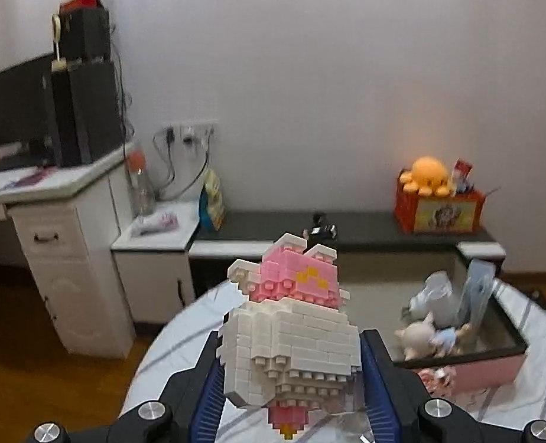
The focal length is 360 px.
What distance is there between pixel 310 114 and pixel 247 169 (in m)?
0.337

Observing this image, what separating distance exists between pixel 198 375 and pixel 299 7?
139.9 centimetres

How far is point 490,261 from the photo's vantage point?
1.157 m

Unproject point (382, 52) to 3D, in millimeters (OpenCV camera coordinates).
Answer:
(409, -653, 1244)

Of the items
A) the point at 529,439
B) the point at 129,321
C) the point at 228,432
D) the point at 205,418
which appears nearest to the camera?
the point at 529,439

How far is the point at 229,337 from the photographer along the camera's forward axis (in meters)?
0.094

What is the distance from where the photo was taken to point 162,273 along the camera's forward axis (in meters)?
1.262

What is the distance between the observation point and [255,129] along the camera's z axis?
4.626ft

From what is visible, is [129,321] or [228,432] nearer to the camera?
[228,432]

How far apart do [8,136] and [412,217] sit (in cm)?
174.3

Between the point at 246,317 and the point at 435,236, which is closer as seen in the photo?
the point at 246,317

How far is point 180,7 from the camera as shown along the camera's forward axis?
1.214 meters

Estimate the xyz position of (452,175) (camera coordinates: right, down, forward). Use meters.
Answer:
(0.754, -0.205, 1.403)

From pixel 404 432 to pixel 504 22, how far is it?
1659 mm

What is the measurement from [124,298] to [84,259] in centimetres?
29.9

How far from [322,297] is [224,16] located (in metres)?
1.394

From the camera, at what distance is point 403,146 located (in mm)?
1391

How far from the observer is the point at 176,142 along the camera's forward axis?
143.5 centimetres

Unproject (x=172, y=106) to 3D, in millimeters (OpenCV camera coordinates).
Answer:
(-408, -469, 1387)

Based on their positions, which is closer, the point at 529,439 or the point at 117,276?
the point at 529,439

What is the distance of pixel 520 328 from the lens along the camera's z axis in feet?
1.259

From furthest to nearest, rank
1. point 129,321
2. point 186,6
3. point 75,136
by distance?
point 129,321, point 186,6, point 75,136

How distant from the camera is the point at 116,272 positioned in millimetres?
1273
